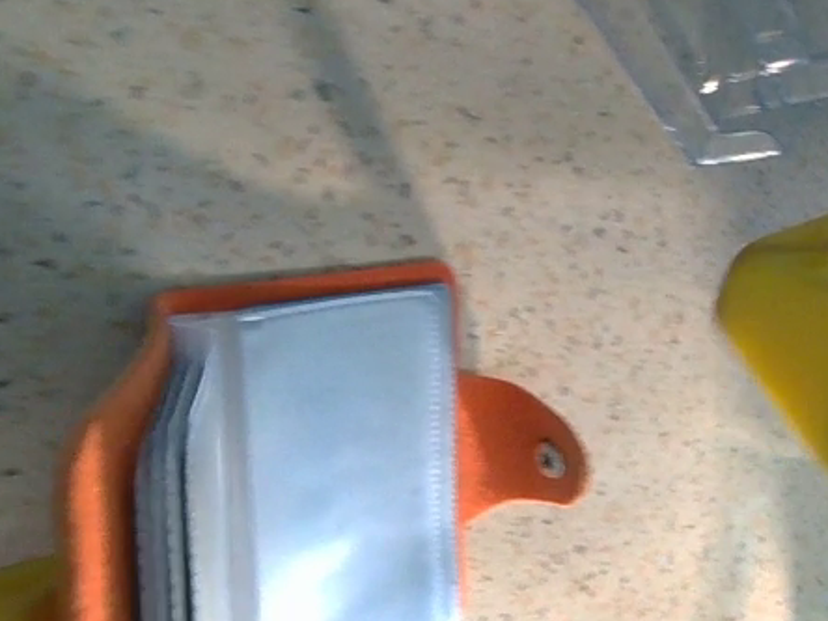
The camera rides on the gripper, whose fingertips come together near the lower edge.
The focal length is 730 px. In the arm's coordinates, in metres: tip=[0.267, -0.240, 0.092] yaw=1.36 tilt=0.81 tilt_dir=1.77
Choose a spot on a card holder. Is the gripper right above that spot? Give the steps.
Card holder: pixel (293, 513)
Spot straight below the gripper: (254, 453)
Offset right in the picture ≈ 0.009 m
Offset up in the picture ≈ -0.017 m
Picture right, in the arm's axes = (cos(yaw), sin(yaw)) = (cos(1.36), sin(1.36)) = (0.209, 0.978)
Picture up, in the arm's axes = (-sin(yaw), cos(yaw)) = (-0.978, 0.209)
Move = offset right × picture right + offset up × picture up = 0.009 × (0.209, 0.978) + (-0.017) × (-0.978, 0.209) = (0.019, 0.005) m
New position = tip + move = (0.267, -0.240) + (0.019, 0.005) = (0.286, -0.235) m
Length of the move = √(0.019² + 0.005²) = 0.01965 m
Lined up (within 0.02 m)? 0.01965 < 0.02, so yes
